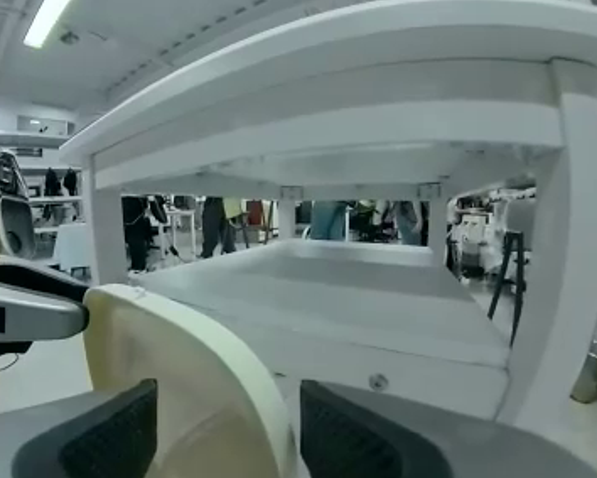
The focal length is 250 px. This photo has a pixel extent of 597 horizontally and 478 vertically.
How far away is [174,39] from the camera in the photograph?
8.252ft

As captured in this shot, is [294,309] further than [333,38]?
Yes

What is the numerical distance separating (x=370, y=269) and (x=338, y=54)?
354mm

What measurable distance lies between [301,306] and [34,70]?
4610 mm

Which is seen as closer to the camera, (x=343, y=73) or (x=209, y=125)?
(x=343, y=73)

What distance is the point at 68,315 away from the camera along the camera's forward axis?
0.387ft

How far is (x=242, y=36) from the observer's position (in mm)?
2541

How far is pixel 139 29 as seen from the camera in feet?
7.044

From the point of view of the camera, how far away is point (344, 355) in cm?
20.9

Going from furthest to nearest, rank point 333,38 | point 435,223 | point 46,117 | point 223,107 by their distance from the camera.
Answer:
point 46,117 → point 435,223 → point 223,107 → point 333,38

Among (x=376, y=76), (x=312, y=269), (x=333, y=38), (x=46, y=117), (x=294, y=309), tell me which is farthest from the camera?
(x=46, y=117)

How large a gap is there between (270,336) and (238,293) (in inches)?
3.17

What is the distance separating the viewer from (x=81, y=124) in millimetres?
3054

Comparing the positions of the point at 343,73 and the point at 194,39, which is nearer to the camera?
the point at 343,73

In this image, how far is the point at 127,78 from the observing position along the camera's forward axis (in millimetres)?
3054

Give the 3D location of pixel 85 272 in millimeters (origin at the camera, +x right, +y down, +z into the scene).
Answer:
(-2509, 376, 2318)

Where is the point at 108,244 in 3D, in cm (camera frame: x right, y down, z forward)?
(-26.9, 0.3, 29.9)

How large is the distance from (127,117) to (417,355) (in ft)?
1.066

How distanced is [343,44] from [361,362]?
0.735 ft

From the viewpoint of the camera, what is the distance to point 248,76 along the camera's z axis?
0.161m

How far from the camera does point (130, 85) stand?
306.6 cm

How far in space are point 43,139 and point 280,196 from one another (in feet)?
11.972

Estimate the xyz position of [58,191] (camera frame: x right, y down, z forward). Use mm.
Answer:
(-3122, -725, 2409)
